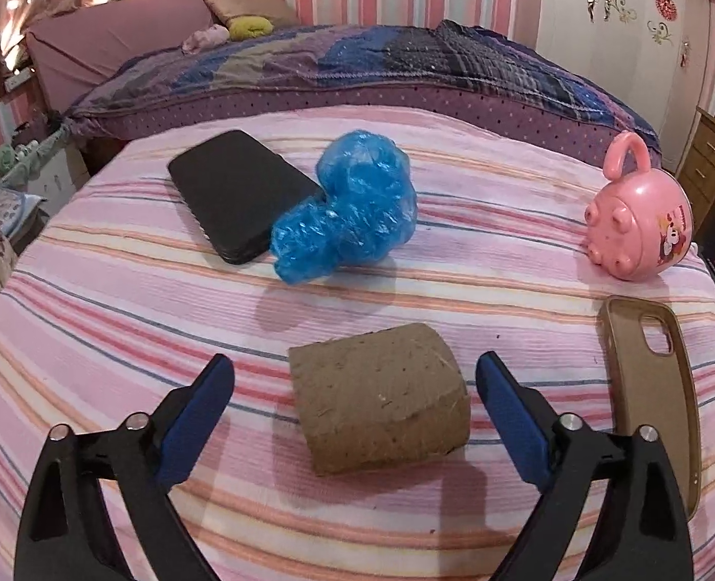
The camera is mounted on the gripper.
**How much larger is the depth of the pink striped bedspread at (97, 334) than that of the brown cardboard block at (379, 403)?
[1] 0.048 m
[2] 0.209 m
[3] 0.100 m
[4] 0.436 m**
[1] 0.048 m

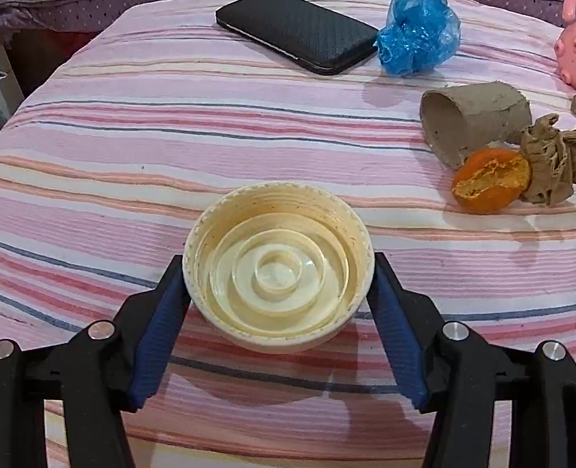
**How much larger is the depth of the point at (234, 113) than that of the point at (249, 181)?
[1] 0.061 m
[2] 0.036 m
[3] 0.021 m
[4] 0.013 m**
[2] 0.036 m

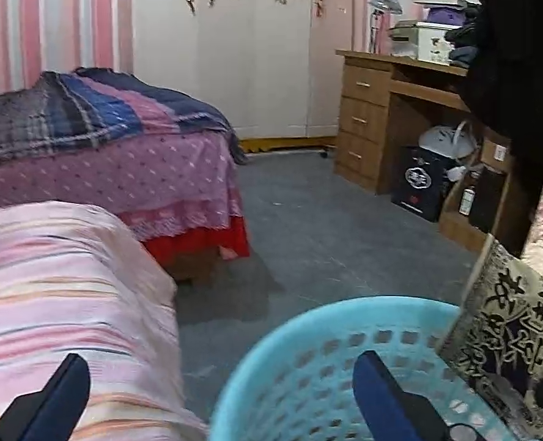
**How much larger is the depth of the point at (142, 32) than that of the point at (461, 125)?
[1] 0.331 m
[2] 0.595 m**
[1] 0.331 m

